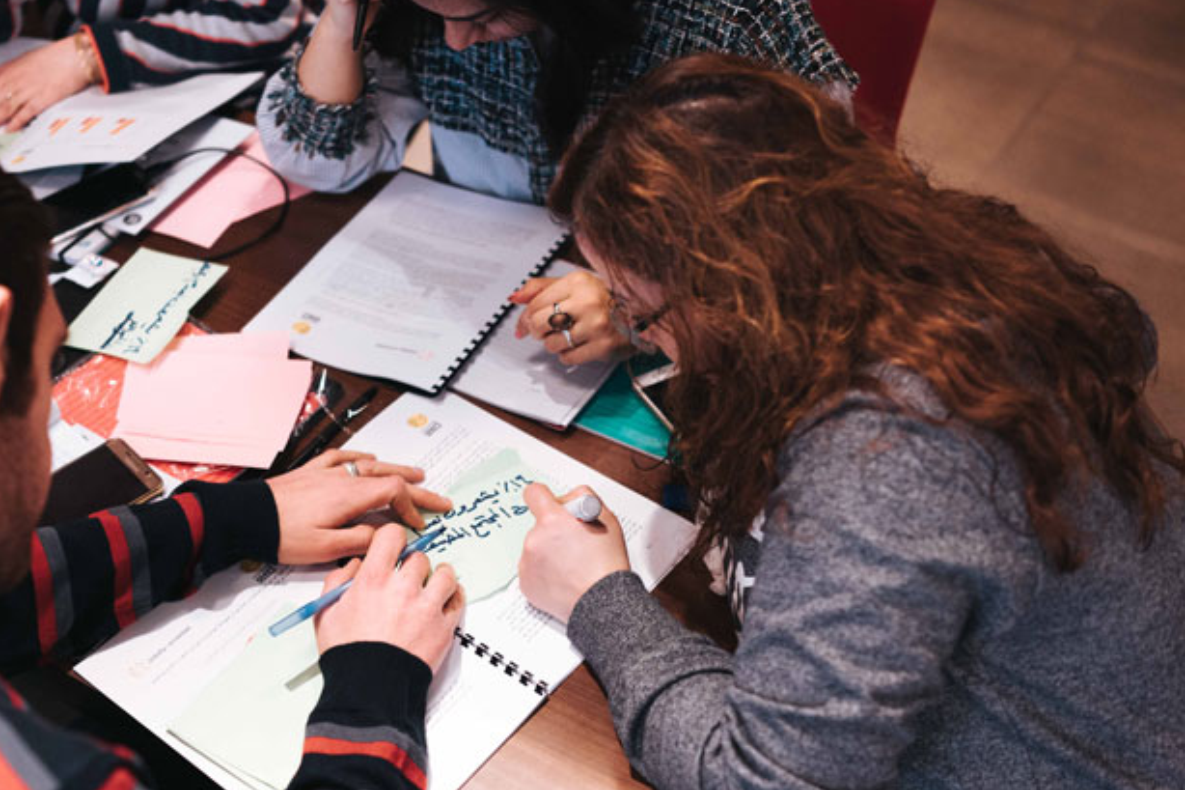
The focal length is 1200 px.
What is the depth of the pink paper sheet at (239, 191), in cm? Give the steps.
Opposite edges: (150, 229), (257, 135)
Real size parallel to the image plane ~ 18.9 cm
Size in the image = sqrt((257 - 150)**2 + (229 - 135)**2) = 142 px
Depth = focal length * real size / size in the image = 1200 * 18.9 / 142 = 159.7 cm
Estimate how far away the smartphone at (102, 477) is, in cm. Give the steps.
Opposite edges: (41, 515), (163, 482)
Real size parallel to the image plane ~ 13.4 cm
Size in the image = sqrt((163 - 41)**2 + (515 - 482)**2) = 126 px
Depth = focal length * real size / size in the image = 1200 * 13.4 / 126 = 127.6 cm
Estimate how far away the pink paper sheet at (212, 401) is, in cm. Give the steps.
Opposite edges: (118, 399), (306, 399)
Real size parallel to the image plane ~ 21.0 cm
Size in the image = 306 - 118 = 188 px
Depth = focal length * real size / size in the image = 1200 * 21.0 / 188 = 134.0 cm
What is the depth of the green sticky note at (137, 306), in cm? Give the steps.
Opposite edges: (66, 345), (227, 267)
Real size parallel to the image plane ~ 21.6 cm
Size in the image = sqrt((227 - 66)**2 + (345 - 267)**2) = 179 px
Depth = focal length * real size / size in the image = 1200 * 21.6 / 179 = 144.8 cm
